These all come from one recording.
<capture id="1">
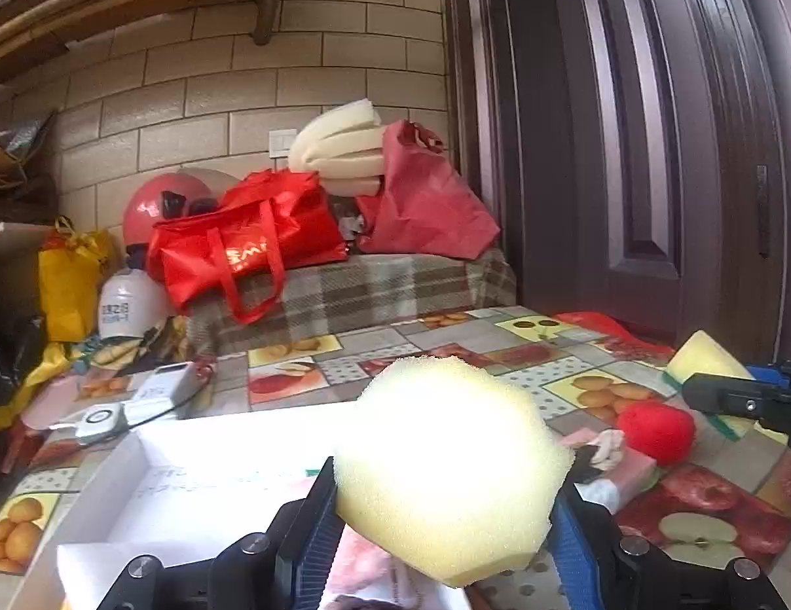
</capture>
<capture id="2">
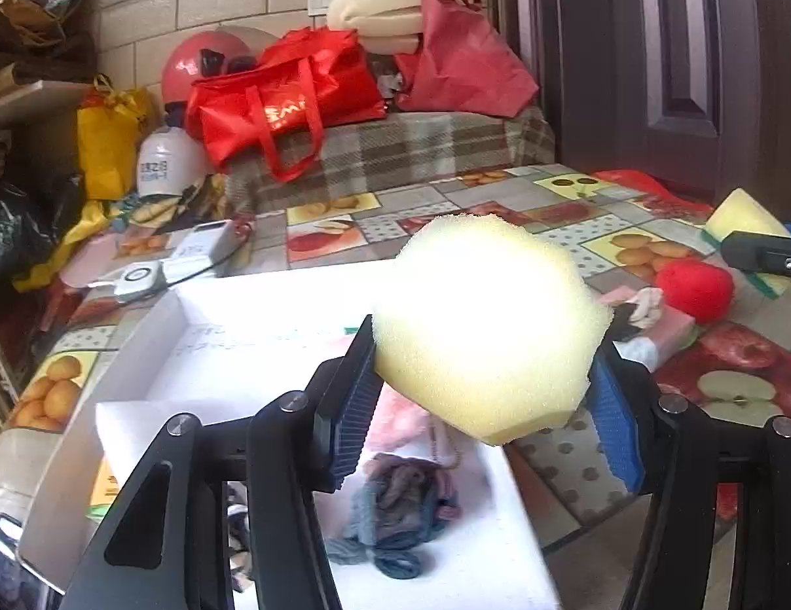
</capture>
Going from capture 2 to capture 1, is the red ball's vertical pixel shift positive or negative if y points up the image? negative
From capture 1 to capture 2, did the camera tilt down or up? down
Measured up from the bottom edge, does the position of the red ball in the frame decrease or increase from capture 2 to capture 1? decrease
